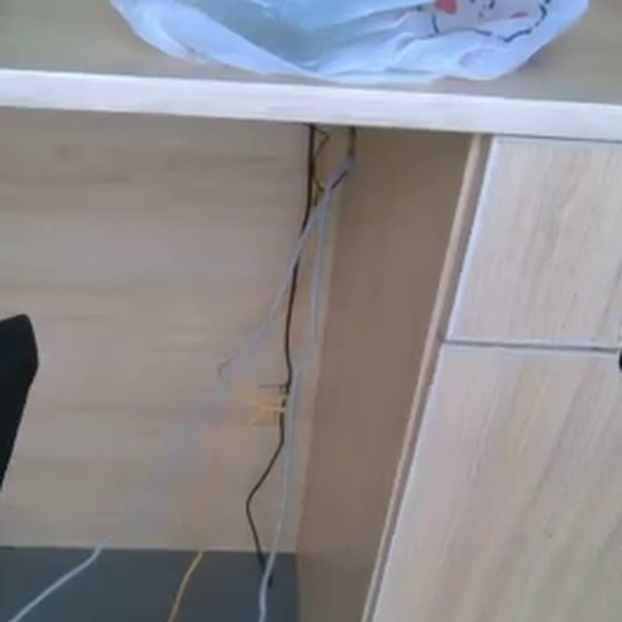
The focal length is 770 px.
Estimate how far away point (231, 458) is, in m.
1.094
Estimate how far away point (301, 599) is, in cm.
107.6
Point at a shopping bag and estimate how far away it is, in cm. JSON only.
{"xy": [336, 3], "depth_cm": 32.6}
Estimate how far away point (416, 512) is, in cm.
53.7
